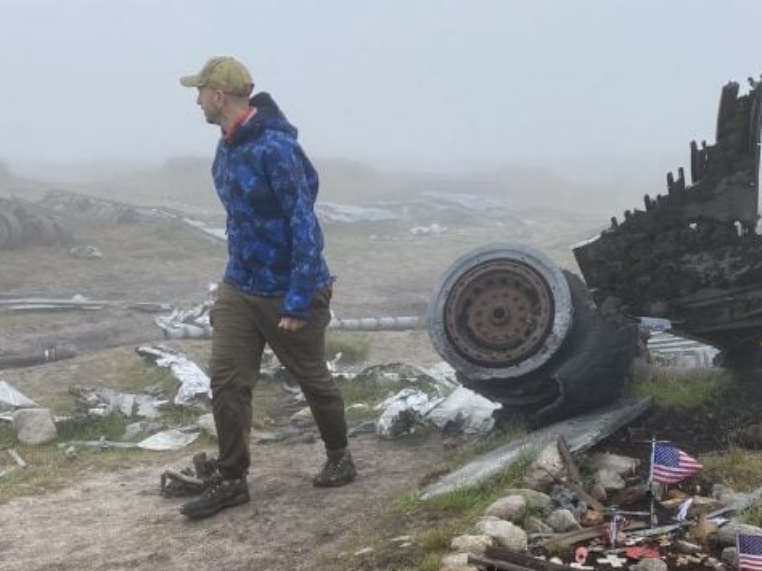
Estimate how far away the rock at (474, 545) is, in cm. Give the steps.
Endpoints: (449, 544), (493, 544)
Actual span ≈ 20.0 cm
Apparent span = 493 - 449 = 44 px
Focal length ≈ 770 px
Distance from the camera = focal length * actual span / apparent span = 770 * 20.0 / 44 = 350.0 cm
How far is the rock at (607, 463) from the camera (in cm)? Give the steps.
Endpoints: (583, 458), (637, 466)
Actual span ≈ 34.9 cm
Apparent span = sqrt((637 - 583)^2 + (466 - 458)^2) = 55 px
Distance from the camera = focal length * actual span / apparent span = 770 * 34.9 / 55 = 488.6 cm
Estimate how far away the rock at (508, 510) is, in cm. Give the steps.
Endpoints: (489, 504), (526, 512)
Actual span ≈ 19.9 cm
Apparent span = sqrt((526 - 489)^2 + (512 - 504)^2) = 38 px
Distance from the camera = focal length * actual span / apparent span = 770 * 19.9 / 38 = 403.2 cm
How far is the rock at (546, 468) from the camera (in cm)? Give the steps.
Endpoints: (548, 444), (548, 488)
Actual span ≈ 26.4 cm
Apparent span = 488 - 444 = 44 px
Distance from the camera = focal length * actual span / apparent span = 770 * 26.4 / 44 = 462.0 cm
